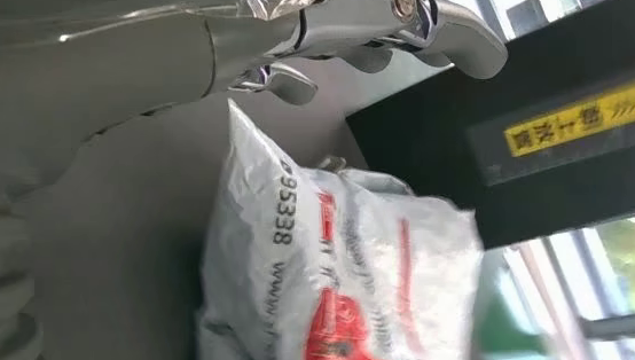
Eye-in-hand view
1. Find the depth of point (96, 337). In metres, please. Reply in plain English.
From the lens, point (96, 337) is about 0.217 metres away.
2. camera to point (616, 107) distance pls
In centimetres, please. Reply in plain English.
Along the camera's viewing axis, point (616, 107) is 29.1 centimetres out.
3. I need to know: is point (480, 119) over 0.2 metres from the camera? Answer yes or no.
Yes.
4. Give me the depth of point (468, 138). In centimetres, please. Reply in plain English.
The camera sees point (468, 138) at a depth of 35.0 centimetres.
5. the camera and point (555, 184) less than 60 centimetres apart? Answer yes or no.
Yes.
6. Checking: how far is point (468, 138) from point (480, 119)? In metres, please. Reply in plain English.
From point (468, 138) to point (480, 119) it is 0.016 metres.
